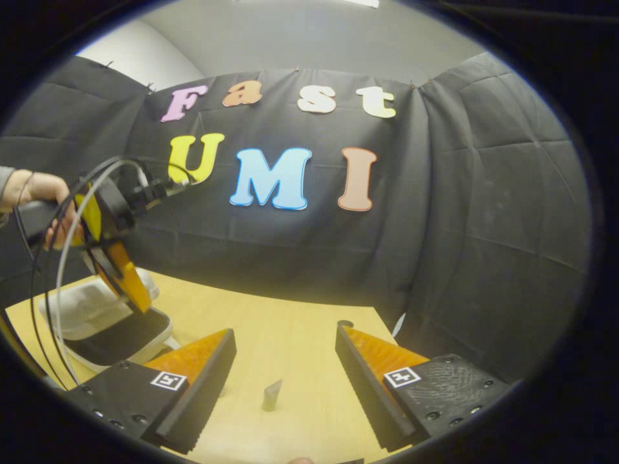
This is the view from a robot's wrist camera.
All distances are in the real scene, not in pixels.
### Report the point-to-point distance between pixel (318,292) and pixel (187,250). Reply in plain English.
About 67cm.

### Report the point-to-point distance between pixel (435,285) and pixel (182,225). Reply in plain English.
About 118cm.

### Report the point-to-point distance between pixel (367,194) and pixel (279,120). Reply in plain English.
About 58cm.

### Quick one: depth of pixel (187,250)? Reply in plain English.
88cm.

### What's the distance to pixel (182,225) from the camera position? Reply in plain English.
88cm.

